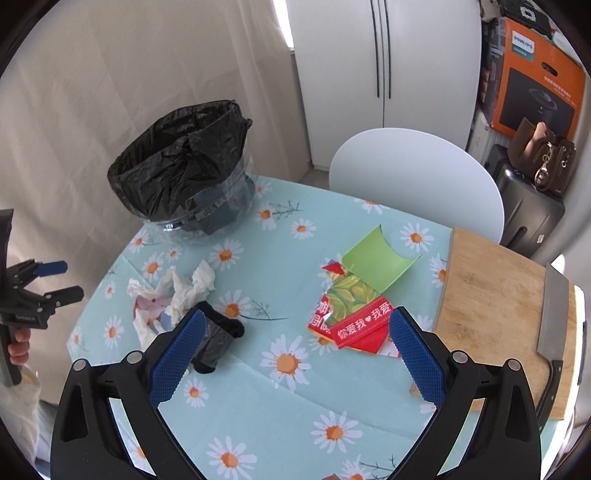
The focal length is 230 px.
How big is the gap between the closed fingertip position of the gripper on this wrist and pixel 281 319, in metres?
0.160

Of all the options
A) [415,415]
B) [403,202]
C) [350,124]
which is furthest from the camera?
[350,124]

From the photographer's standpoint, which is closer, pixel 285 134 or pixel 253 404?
pixel 253 404

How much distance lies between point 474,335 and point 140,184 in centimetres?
44.2

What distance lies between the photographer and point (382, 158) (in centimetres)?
41.6

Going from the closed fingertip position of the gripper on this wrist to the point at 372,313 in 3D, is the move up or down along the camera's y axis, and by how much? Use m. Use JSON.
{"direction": "down", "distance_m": 0.034}

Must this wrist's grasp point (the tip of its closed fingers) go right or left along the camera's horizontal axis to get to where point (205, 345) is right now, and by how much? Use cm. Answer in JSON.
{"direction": "left", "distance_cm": 10.1}

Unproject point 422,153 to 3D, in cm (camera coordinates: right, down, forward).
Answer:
(25.1, -18.1, 37.1)

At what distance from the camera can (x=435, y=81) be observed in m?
0.724

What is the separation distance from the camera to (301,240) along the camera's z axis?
13.61 inches

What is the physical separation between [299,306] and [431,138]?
0.399 m

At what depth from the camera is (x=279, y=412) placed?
208 millimetres

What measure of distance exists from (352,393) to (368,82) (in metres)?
1.282

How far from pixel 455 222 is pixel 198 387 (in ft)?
1.662

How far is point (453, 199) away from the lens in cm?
35.1

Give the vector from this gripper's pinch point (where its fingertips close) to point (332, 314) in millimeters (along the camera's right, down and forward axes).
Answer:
(41, 40, 115)

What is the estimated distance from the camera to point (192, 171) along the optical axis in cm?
23.9

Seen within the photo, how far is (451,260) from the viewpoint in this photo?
26.1 cm

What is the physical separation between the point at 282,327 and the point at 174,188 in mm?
214

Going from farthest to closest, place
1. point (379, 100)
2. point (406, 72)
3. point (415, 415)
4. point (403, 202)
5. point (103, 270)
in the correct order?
point (379, 100)
point (406, 72)
point (103, 270)
point (403, 202)
point (415, 415)

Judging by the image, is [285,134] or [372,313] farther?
[285,134]

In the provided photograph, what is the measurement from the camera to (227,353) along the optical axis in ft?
0.850

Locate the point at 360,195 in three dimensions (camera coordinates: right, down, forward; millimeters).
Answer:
(143, -108, 475)

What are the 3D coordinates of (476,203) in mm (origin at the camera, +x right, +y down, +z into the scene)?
(337, -78, 317)

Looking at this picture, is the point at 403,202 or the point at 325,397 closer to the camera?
the point at 325,397

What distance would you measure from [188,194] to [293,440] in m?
0.316

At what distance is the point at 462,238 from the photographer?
274 millimetres
